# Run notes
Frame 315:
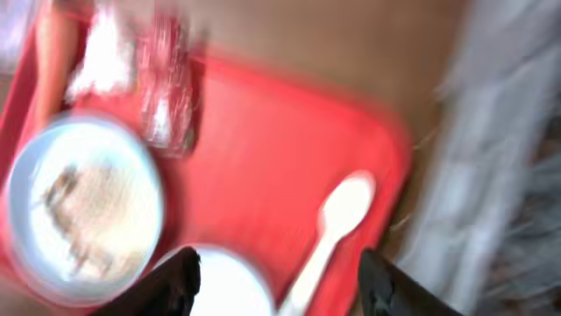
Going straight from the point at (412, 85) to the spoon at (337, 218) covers 13.9 centimetres.
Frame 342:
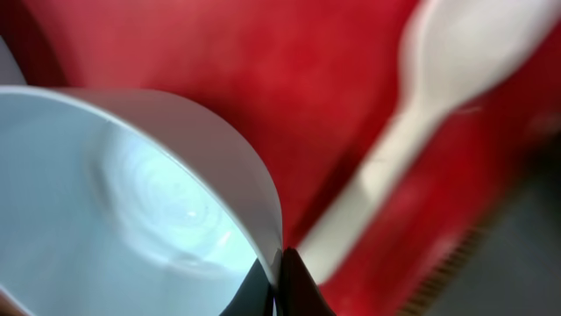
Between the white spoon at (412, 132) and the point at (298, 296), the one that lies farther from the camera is the white spoon at (412, 132).
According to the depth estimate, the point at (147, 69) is 12.4 centimetres from the camera.
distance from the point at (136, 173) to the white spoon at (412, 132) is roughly 12.0 centimetres
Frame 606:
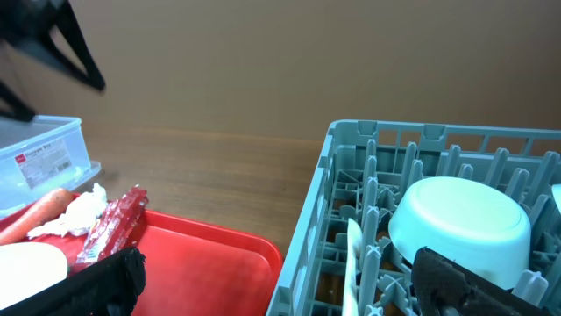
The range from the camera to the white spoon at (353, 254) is 28.4 centimetres.
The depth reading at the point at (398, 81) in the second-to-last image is 10.9 centimetres.
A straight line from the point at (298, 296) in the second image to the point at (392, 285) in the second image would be 11.3 centimetres long.
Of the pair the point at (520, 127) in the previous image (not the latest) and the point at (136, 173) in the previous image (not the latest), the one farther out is the point at (136, 173) in the previous image (not the latest).
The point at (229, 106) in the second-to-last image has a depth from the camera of 12.5 centimetres.
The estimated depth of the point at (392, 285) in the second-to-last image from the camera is 15.1 centimetres.
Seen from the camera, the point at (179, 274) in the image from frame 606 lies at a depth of 31.8 centimetres.
